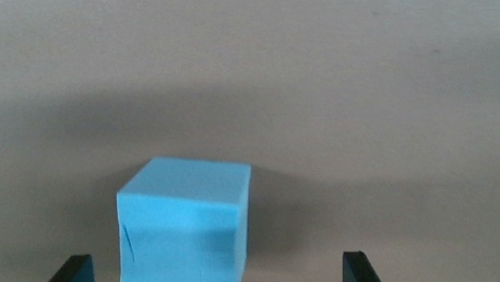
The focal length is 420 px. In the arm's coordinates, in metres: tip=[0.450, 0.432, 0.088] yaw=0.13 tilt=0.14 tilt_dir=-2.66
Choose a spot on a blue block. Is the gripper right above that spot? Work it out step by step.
Blue block: at (182, 208)
Spot straight below the gripper: (230, 233)
Error right in the picture ≈ -0.021 m
Error up in the picture ≈ 0.012 m
Picture right, in the arm's axes = (cos(yaw), sin(yaw)) = (cos(0.13), sin(0.13)) = (0.992, 0.130)
Picture up, in the arm's axes = (-sin(yaw), cos(yaw)) = (-0.130, 0.992)
Move = error right * picture right + error up * picture up = -0.021 * (0.992, 0.130) + 0.012 * (-0.130, 0.992) = (-0.022, 0.009) m
Target = tip + move = (0.450, 0.432) + (-0.022, 0.009) = (0.428, 0.441) m
Length of the move = sqrt((-0.022)^2 + 0.009^2) = 0.024 m
Lined up (within 0.02 m)? 0.024 >= 0.02, so no
